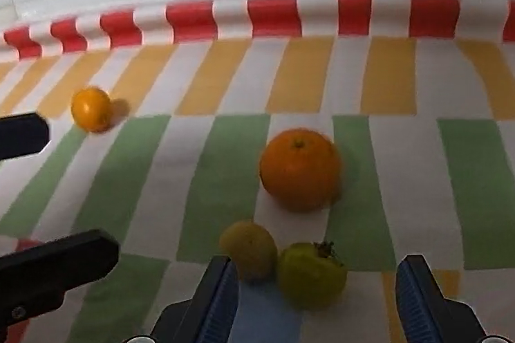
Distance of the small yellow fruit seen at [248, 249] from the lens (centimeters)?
approx. 17.7 cm

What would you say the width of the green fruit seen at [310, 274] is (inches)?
approx. 1.2 in

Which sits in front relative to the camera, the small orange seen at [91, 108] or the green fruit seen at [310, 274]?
the green fruit

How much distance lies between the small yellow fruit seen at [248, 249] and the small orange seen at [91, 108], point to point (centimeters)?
approx. 16.7 cm

